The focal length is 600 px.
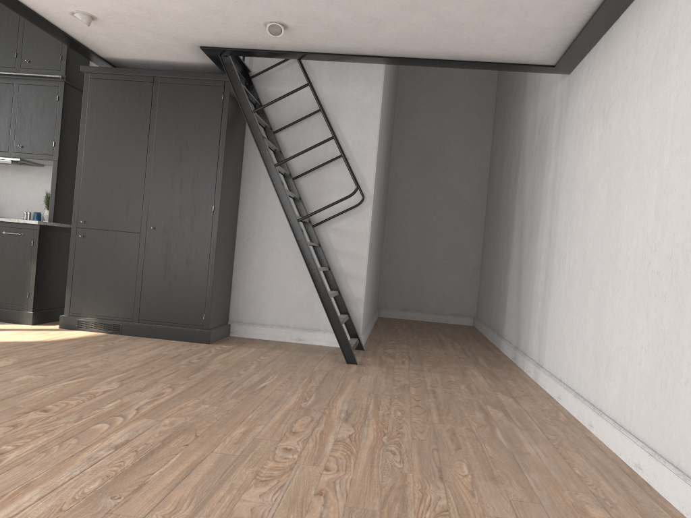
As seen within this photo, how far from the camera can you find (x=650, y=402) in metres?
2.69

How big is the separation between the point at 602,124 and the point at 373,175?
2400 mm

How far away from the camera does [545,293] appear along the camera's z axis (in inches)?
191

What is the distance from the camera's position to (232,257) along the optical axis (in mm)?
5799

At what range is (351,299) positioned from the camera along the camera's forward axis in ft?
18.9

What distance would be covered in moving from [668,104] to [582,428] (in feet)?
5.96

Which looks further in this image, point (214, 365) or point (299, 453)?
point (214, 365)

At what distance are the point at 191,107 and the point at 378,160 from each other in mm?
1846

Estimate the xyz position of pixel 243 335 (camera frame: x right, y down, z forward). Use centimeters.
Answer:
(-100, 70, 584)

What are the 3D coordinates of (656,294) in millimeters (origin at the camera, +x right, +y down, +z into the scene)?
(1421, 138, 2731)

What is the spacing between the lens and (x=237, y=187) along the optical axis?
5764 mm

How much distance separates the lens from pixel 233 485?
217cm

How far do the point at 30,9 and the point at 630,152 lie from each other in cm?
417

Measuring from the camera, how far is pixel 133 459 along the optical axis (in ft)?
7.66

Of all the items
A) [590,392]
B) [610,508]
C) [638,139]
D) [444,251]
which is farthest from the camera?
[444,251]

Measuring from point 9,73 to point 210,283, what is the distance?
2773mm

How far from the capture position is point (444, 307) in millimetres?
9204

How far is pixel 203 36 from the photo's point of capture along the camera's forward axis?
4.60 metres

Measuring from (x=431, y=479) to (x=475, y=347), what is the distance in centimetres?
433

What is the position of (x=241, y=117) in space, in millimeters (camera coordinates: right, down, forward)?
(-987, -1387, 5664)

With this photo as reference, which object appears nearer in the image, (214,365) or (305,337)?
(214,365)

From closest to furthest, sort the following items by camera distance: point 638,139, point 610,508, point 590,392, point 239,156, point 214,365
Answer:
point 610,508, point 638,139, point 590,392, point 214,365, point 239,156

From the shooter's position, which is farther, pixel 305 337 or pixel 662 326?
pixel 305 337
